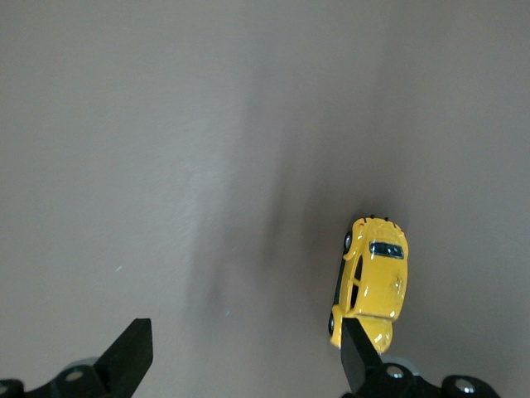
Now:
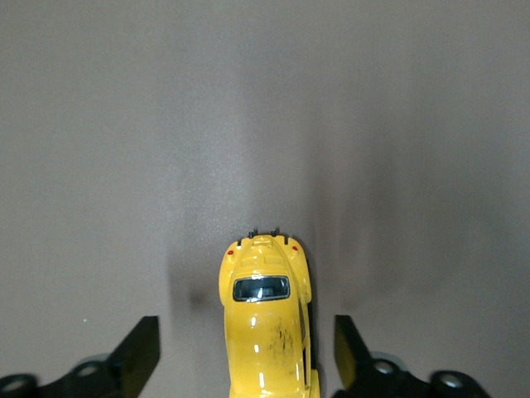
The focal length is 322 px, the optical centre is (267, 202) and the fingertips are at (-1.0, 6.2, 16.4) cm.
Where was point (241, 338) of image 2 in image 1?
[374, 276]
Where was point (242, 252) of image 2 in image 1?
[369, 225]
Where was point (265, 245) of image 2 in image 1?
[385, 225]
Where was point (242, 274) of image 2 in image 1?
[375, 238]
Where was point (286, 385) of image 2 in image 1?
[393, 310]
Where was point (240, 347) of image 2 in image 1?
[372, 282]
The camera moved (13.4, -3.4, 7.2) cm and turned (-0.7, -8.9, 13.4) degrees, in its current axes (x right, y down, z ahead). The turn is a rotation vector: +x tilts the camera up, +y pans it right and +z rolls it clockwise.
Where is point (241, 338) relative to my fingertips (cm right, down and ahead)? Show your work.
In image 1: (374, 276)
Lens distortion: small
Without the rotation = (374, 276) rotated by (0.7, 8.9, -13.4) degrees = (448, 242)
Disparity in x = 448 - 241 = 207 px
Pixels from centre = 448 - 267 = 181 px
Depth = (focal length * move right - pixels from centre * move ahead) / disparity = (322 * 13.4 - 181 * 7.2) / 207 = (4314.8 - 1303.2) / 207 = 3011.6 / 207 = 14.5 cm
Right of the camera = (x - centre x) * depth / focal length = (241 - 267) * 14.5 / 322 = -1.2 cm
Down from the camera = (y - centre y) * depth / focal length = (338 - 202) * 14.5 / 322 = 6.1 cm
From the fingertips = (right, down, depth) - fingertips = (-1.2, 6.1, 14.5) - (-1.0, 6.2, 16.4) = (-0.2, -0.1, -1.9) cm
Between the fingers? yes
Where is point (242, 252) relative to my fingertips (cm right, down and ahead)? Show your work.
In image 1: (369, 225)
Lens distortion: small
Without the rotation = (369, 225) rotated by (0.7, 8.9, -13.4) degrees = (429, 191)
Disparity in x = 429 - 242 = 187 px
Pixels from centre = 429 - 267 = 162 px
Depth = (focal length * move right - pixels from centre * move ahead) / disparity = (322 * 13.4 - 162 * 7.2) / 187 = (4314.8 - 1166.4) / 187 = 3148.4 / 187 = 16.8 cm
Right of the camera = (x - centre x) * depth / focal length = (242 - 267) * 16.8 / 322 = -1.3 cm
Down from the camera = (y - centre y) * depth / focal length = (252 - 202) * 16.8 / 322 = 2.6 cm
From the fingertips = (right, down, depth) - fingertips = (-1.3, 2.6, 16.8) - (-1.0, 6.2, 16.4) = (-0.3, -3.6, 0.4) cm
Between the fingers? no
